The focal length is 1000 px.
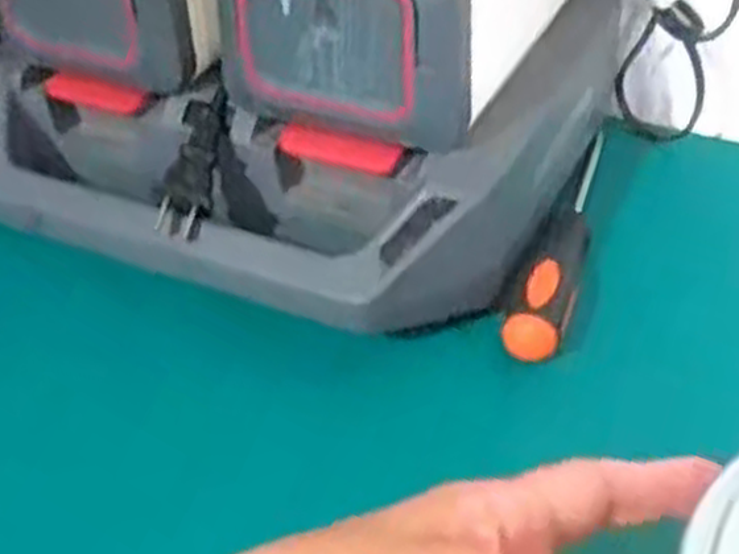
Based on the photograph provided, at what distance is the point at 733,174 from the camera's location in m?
0.541

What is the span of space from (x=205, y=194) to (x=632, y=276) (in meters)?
0.197

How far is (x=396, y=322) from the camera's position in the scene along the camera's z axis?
0.413 m

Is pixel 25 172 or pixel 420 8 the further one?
pixel 25 172

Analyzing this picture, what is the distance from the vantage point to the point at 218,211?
0.460m

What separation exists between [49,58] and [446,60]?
0.213 meters

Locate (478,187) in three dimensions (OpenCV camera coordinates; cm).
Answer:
(4.3, -3.6, 40.3)

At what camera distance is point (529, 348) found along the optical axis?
1.364 ft

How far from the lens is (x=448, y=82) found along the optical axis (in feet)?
1.268

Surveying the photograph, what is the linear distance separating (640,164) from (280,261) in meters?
0.222

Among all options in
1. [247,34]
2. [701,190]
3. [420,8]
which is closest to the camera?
[420,8]

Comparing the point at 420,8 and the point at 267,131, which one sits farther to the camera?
the point at 267,131

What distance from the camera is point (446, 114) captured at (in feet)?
1.290

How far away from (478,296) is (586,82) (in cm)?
13.5

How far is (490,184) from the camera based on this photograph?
0.405 meters

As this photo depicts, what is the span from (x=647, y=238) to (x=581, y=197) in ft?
0.122

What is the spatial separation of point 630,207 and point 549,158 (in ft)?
0.227

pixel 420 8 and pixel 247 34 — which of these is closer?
pixel 420 8

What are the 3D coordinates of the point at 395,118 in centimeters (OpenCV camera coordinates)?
(1.0, -6.4, 40.0)

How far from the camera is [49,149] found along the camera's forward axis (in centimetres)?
49.2

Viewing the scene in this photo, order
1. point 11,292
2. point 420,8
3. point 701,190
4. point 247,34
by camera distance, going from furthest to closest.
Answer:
point 701,190, point 11,292, point 247,34, point 420,8

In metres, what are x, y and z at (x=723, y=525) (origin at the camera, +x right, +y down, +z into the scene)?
(0.080, 0.056, 0.235)

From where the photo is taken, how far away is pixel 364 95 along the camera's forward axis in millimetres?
401
